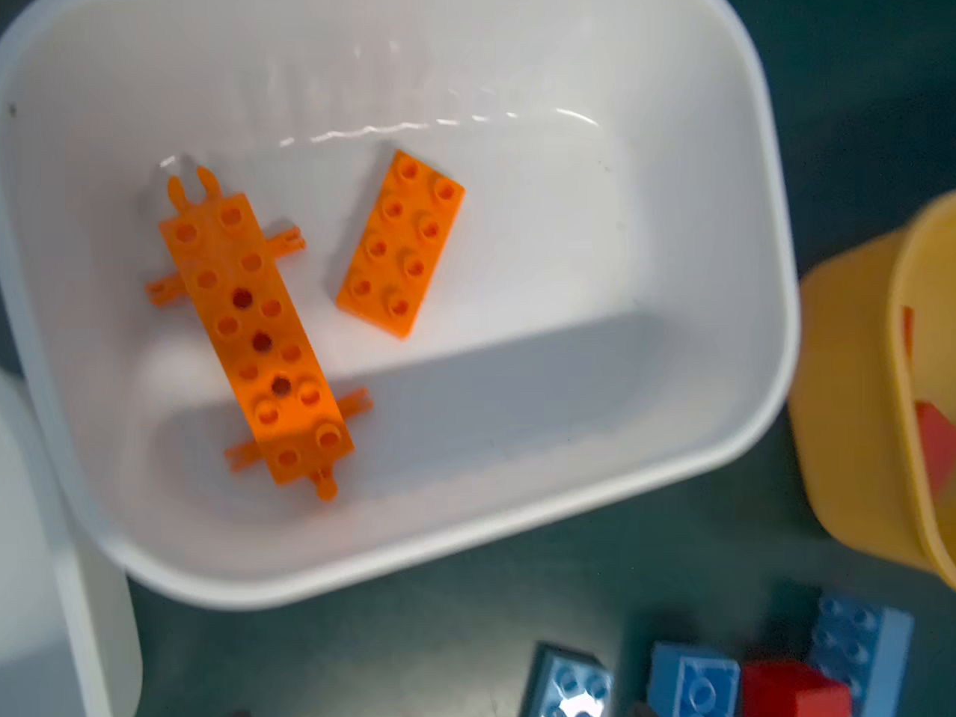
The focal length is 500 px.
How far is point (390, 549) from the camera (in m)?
0.156
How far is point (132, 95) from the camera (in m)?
0.155
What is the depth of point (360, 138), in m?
0.196
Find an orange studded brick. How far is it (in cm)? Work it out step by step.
Position in the image: (402, 244)
Edge pixels: (371, 323), (431, 168)
Size in the image = sqrt((431 - 371)**2 + (323 - 168)**2) = 166 px
Real size ~ 6.3 cm
Distance from the camera = focal length * real size / size in the image = 500 * 6.3 / 166 = 19.0 cm
